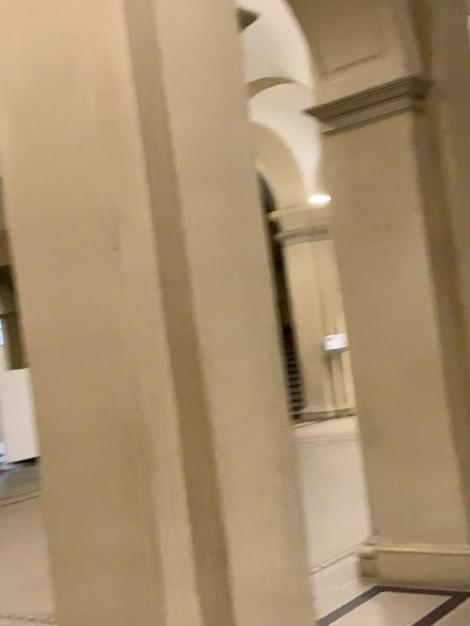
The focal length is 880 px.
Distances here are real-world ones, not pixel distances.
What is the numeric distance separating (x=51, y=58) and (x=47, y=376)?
50.3 inches

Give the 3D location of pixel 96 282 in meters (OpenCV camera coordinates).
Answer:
(-0.54, -0.12, 3.49)

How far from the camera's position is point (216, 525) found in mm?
3420

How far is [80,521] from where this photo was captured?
11.8 ft

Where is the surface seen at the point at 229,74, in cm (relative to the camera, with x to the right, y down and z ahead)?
(-2, -100, 373)

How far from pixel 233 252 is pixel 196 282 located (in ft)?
0.68

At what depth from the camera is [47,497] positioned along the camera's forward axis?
3.69 meters

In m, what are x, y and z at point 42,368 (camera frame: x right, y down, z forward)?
(-0.78, 0.23, 3.66)

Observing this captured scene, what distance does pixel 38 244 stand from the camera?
3666mm

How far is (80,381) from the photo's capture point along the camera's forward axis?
3.55m

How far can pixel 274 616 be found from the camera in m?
3.53

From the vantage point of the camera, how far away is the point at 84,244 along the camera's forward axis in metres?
3.50

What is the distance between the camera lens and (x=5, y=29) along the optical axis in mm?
3776

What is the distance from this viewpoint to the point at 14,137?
3.78 m
